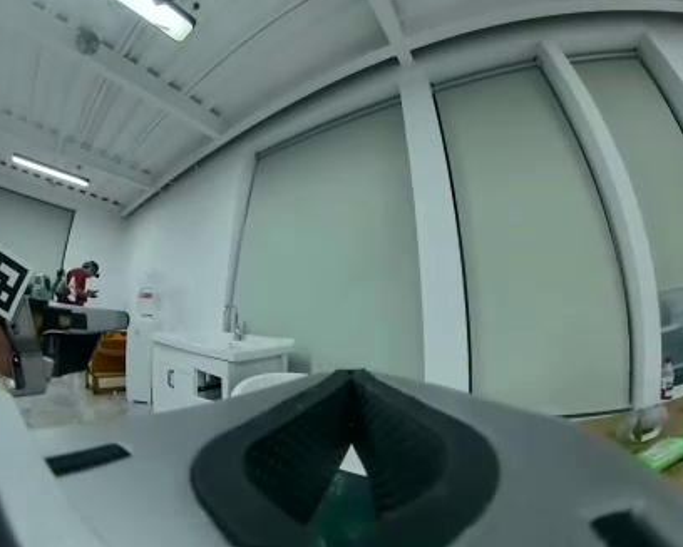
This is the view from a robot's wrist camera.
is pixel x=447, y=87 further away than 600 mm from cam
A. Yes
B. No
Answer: A
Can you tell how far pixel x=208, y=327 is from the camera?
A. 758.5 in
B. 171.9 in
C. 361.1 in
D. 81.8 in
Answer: D
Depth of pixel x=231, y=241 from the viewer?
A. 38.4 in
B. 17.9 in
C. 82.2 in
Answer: C
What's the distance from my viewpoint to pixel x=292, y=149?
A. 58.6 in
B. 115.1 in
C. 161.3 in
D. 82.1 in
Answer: D
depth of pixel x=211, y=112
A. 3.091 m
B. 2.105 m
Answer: B
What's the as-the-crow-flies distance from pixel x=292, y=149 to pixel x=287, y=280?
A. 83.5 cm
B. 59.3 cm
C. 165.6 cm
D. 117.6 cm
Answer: D
